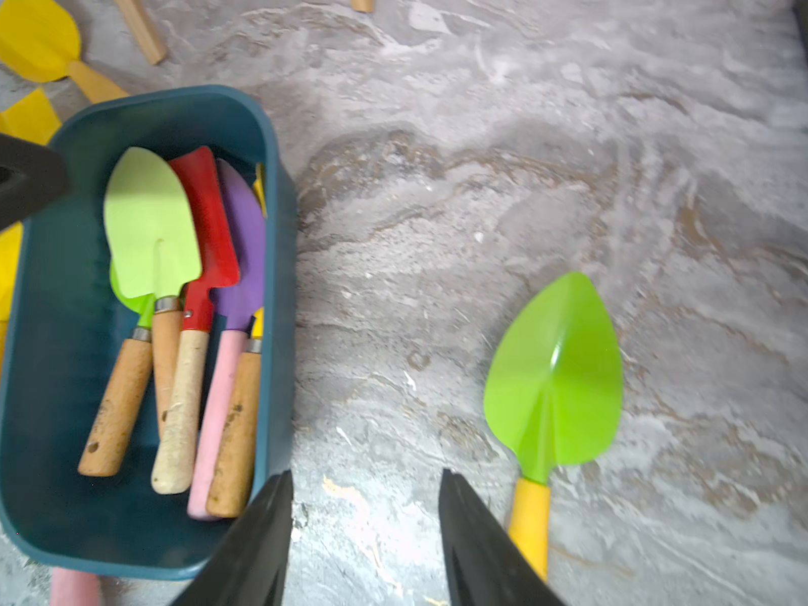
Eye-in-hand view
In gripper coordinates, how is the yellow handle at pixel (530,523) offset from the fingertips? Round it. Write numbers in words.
Three inches to the right, four inches down, two inches forward.
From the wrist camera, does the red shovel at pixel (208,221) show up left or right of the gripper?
Left.
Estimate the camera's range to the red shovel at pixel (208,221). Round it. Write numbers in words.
Nine inches.
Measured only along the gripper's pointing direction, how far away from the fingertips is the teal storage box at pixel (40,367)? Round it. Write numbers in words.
Four inches.
